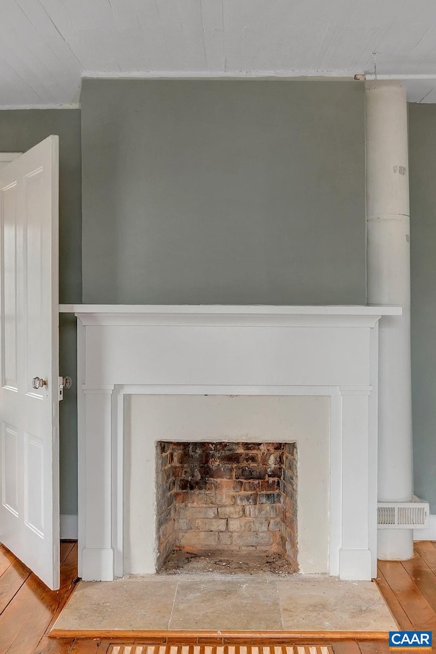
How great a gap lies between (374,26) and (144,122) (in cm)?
116

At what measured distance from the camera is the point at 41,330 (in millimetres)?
2535

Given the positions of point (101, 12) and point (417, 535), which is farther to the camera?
point (417, 535)

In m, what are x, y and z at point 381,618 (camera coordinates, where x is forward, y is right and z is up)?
(2.28, 0.70, -1.25)

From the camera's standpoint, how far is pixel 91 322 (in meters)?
2.61

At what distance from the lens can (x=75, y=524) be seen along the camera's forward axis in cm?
304

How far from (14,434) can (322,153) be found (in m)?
2.20

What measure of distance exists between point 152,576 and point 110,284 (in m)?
1.49

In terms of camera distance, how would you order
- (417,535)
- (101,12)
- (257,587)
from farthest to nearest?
(417,535), (257,587), (101,12)

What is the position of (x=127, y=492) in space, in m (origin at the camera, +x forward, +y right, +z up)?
(2.68, -0.46, -0.84)

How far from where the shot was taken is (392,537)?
2826mm

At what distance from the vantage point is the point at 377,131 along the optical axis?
9.16 ft

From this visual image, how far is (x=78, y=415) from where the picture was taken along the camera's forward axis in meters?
2.70

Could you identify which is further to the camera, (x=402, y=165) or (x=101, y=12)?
(x=402, y=165)

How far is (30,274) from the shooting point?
2.63m

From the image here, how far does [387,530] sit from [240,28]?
8.40ft

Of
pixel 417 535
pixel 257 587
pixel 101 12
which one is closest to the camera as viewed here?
pixel 101 12

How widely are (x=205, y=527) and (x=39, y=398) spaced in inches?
47.9

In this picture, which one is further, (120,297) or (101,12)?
(120,297)

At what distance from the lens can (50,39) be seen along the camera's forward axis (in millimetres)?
2346

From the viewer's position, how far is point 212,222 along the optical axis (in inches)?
107

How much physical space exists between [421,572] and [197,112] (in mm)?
2610

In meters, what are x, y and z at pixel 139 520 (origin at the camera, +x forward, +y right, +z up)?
(2.68, -0.39, -0.98)
